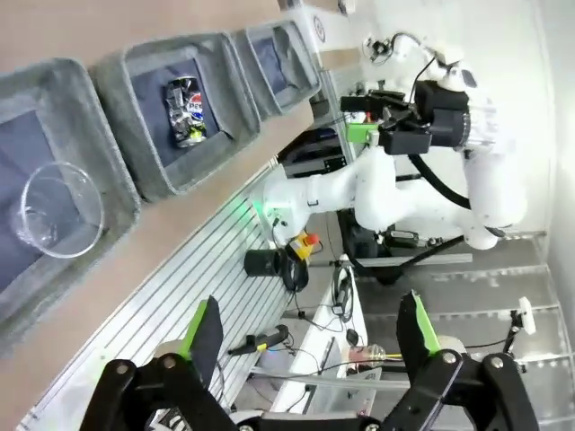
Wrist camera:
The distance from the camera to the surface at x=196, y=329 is 11.5 cm.
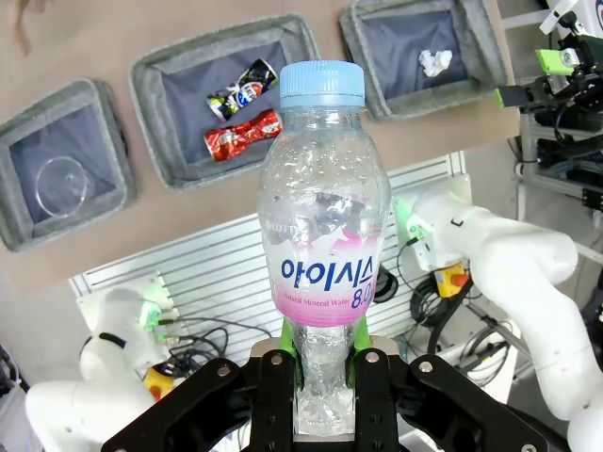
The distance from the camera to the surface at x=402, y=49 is 55.9 cm.
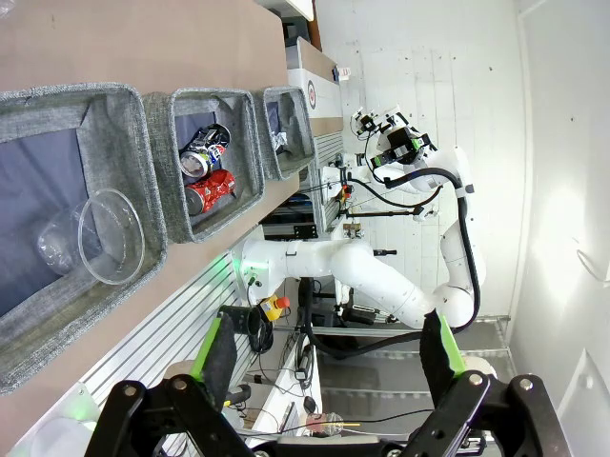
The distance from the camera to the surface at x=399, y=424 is 278.8 cm.
